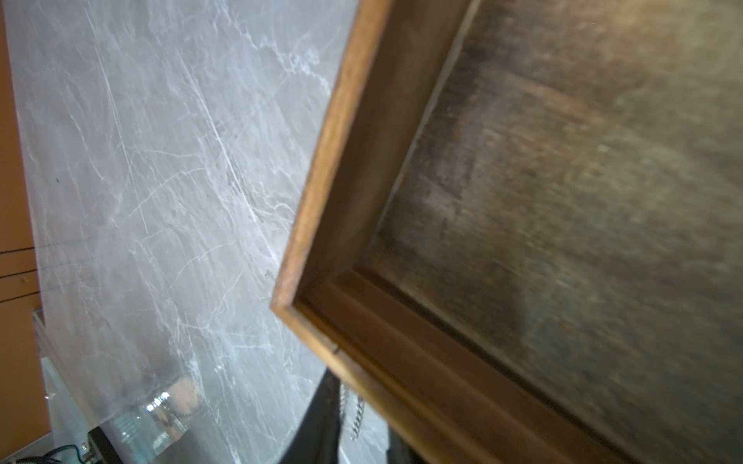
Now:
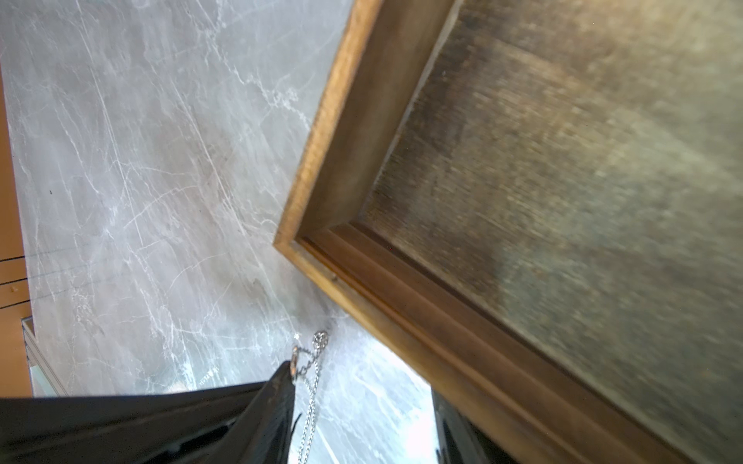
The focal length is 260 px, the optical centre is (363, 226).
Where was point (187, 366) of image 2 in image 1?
[193, 364]
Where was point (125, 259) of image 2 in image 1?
[130, 249]
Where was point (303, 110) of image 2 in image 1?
[325, 74]
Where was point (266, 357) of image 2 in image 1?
[278, 357]
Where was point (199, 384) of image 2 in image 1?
[205, 383]
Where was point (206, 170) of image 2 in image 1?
[214, 150]
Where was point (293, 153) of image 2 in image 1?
[312, 125]
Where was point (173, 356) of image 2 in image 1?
[179, 352]
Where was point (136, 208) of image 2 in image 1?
[141, 195]
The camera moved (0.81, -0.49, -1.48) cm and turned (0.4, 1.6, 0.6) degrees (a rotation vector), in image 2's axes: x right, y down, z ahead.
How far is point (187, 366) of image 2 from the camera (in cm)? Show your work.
Same point in image 1: (193, 364)
Lens distortion: small, but non-square pixels can throw off triangulation
Depth by eye ~ 18.4 cm
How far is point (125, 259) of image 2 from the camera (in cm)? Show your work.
Same point in image 1: (130, 249)
Lens distortion: small
Corrected for the turn = (130, 249) rotated by (-0.4, -1.6, -0.6) degrees = (117, 254)
Disparity in x = 117 - 125 = -8 px, too small to triangulate
Depth by eye ~ 20.2 cm
